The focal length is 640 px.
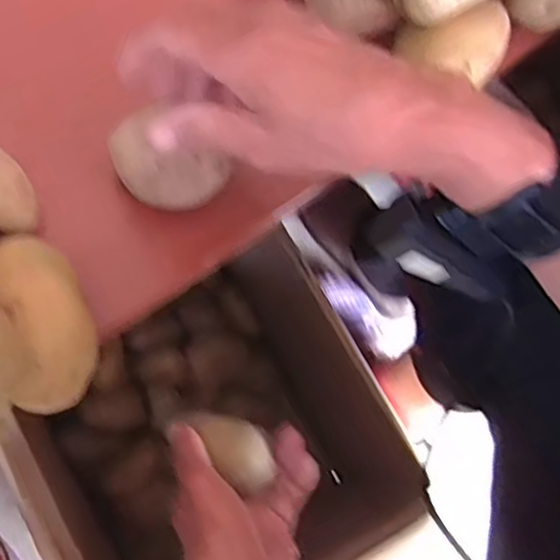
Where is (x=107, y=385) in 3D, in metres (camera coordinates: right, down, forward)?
(-0.174, 0.105, 0.618)

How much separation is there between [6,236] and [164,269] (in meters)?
0.099

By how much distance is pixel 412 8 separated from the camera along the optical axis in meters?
0.389

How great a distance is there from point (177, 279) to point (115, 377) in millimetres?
269

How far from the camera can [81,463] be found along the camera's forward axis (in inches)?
24.92

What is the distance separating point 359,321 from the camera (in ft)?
2.521

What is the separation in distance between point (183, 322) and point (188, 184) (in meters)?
0.359

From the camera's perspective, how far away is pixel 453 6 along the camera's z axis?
1.280 feet

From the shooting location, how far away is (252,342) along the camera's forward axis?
2.356 ft

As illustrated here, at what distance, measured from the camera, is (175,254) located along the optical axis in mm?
399

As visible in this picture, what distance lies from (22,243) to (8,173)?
0.134ft

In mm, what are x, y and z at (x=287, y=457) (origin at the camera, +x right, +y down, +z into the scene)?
(0, 119, 443)

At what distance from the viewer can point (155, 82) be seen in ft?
1.089

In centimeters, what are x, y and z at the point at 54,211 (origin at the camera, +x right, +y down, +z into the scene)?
(-14.6, -4.4, 38.9)

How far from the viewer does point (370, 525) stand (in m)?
0.748

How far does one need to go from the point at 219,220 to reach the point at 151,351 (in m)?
0.317

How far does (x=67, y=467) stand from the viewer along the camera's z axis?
24.65 inches
